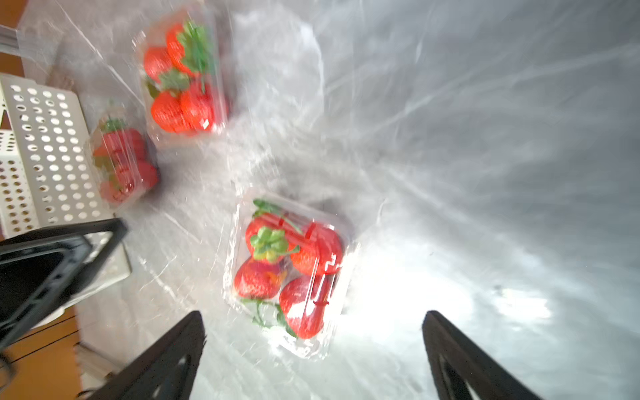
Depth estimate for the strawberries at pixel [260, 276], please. 17.9 cm.
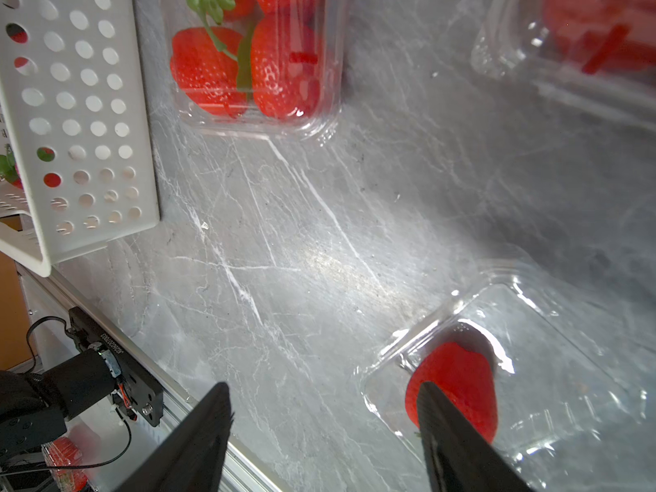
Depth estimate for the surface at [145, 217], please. 22.6 cm.
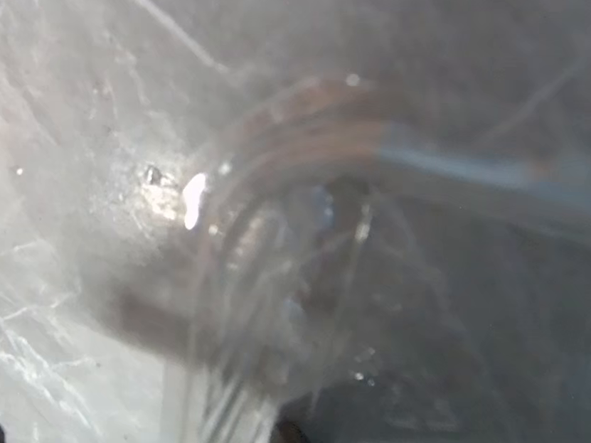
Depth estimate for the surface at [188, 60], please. 7.5 cm.
